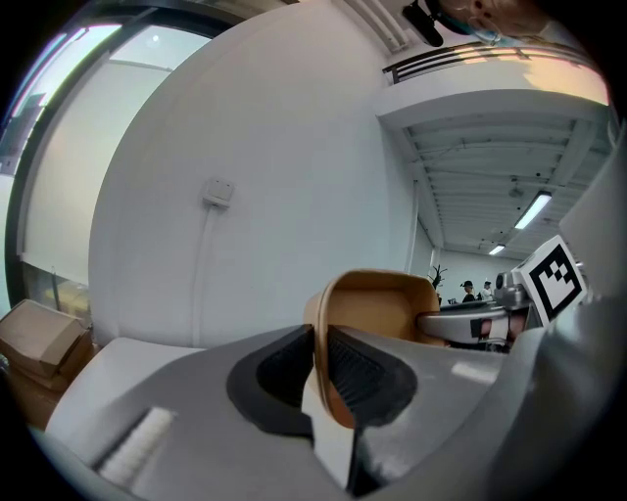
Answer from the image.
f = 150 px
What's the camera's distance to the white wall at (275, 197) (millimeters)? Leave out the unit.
512
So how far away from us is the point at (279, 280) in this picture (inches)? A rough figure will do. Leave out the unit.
22
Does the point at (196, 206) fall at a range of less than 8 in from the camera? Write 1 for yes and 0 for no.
0
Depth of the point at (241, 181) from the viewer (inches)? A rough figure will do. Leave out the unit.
17
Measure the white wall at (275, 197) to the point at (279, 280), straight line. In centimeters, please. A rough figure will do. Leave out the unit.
32
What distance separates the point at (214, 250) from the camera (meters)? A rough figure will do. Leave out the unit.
0.40
